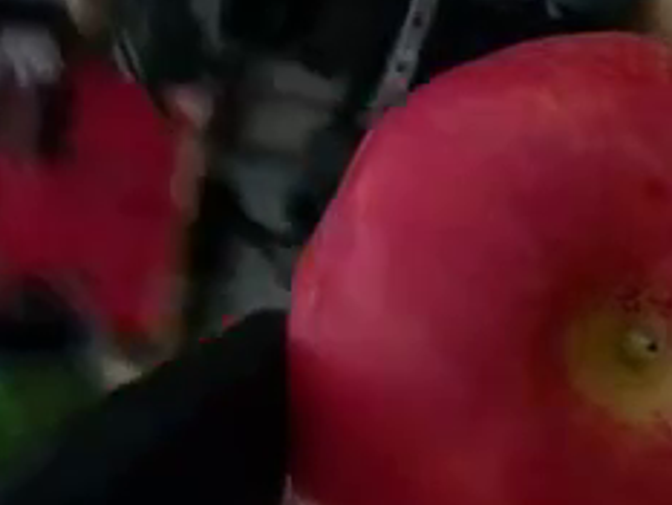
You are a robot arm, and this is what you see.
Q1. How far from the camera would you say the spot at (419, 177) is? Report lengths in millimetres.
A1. 91

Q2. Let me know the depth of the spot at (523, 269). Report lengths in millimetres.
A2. 86

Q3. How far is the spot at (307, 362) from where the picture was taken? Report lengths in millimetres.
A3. 96

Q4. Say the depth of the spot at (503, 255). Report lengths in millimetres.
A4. 86

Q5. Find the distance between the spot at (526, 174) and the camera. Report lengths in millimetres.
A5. 87

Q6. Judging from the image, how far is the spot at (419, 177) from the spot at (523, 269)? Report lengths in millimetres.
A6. 14

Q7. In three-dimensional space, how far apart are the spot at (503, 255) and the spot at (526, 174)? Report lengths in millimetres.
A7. 8

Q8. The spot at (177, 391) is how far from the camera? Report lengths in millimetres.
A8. 85

